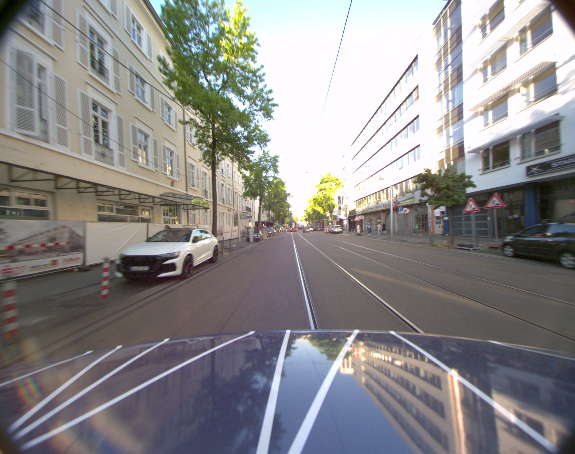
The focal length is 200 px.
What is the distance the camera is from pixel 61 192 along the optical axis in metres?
7.79

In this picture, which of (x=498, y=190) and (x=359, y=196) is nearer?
(x=498, y=190)

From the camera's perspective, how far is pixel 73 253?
7768 mm

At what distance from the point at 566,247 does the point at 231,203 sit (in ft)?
102

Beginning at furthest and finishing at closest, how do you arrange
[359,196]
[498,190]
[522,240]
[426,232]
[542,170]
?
1. [359,196]
2. [426,232]
3. [498,190]
4. [542,170]
5. [522,240]

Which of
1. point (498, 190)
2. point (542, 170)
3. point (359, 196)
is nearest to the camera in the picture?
point (542, 170)

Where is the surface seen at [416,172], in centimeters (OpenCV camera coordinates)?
(1373, -608, 2175)

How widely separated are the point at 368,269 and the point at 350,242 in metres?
12.2

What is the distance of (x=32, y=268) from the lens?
6.52 meters

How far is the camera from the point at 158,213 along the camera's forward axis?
13921 mm

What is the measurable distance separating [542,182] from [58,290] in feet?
75.5

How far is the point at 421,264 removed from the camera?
8.01m

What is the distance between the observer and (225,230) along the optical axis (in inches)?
1003

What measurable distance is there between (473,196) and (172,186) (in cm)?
2446

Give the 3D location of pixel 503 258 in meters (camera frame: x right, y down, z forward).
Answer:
(9.53, 1.29, 8.98)

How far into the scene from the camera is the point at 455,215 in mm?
19105

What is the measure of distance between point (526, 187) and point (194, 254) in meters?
19.1

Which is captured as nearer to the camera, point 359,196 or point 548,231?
point 548,231

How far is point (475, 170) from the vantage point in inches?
589

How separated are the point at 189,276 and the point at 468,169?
20.3 metres

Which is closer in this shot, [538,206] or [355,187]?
[538,206]

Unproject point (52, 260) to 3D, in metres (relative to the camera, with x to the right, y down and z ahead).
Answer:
(-8.25, 1.08, 7.05)

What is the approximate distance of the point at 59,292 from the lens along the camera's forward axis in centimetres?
577
